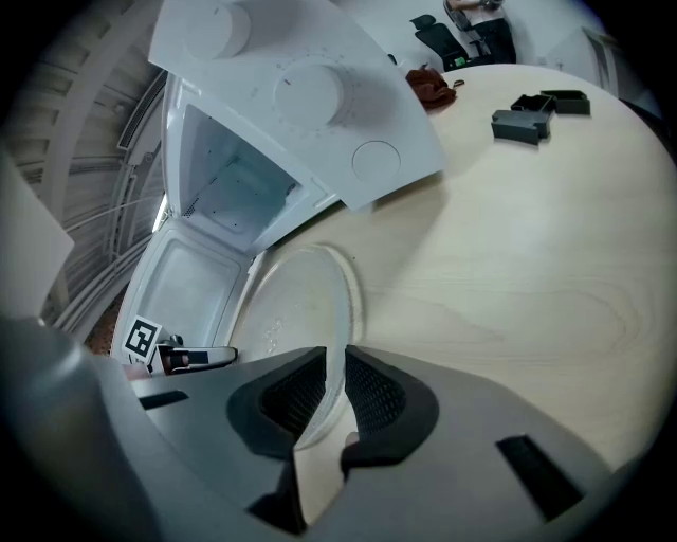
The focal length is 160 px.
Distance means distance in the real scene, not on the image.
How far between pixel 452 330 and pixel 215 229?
17.93 inches

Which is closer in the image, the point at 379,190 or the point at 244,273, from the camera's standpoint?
the point at 379,190

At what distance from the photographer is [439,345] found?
0.072 meters

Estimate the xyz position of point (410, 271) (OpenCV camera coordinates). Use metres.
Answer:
(0.052, 0.002, 0.105)

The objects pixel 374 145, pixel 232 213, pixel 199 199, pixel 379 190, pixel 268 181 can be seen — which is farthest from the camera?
pixel 268 181

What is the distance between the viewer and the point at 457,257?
0.085 meters

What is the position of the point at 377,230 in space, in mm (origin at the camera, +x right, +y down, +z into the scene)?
(39, -37, 147)

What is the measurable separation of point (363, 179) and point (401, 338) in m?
0.122

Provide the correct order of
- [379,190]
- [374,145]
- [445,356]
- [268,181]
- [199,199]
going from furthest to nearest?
[268,181], [199,199], [379,190], [374,145], [445,356]

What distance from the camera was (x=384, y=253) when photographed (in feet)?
0.421

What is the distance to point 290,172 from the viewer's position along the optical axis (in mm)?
160

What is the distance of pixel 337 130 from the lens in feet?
0.290

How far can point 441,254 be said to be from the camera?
9.3 cm

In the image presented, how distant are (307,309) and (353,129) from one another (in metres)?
0.161

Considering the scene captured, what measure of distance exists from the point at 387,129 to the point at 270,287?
25.0cm

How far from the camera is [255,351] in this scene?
18.9cm

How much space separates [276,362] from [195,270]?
1.195ft

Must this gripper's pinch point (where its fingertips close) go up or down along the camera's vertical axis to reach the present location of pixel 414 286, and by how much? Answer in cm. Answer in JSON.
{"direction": "up", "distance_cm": 4.1}

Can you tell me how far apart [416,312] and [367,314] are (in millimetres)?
36

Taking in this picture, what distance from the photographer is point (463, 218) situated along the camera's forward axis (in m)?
0.090

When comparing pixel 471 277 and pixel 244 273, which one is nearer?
pixel 471 277

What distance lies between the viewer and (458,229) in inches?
3.57

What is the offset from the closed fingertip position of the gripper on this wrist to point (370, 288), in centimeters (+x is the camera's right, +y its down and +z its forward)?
(3.4, -3.7, 1.6)

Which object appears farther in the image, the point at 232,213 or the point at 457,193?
the point at 232,213

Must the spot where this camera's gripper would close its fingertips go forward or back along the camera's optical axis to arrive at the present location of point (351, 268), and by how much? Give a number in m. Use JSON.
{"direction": "forward", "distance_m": 0.041}

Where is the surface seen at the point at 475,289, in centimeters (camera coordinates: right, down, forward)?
(7.6, 1.1, 7.1)

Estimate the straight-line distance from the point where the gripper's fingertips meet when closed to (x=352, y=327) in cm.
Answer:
2.4
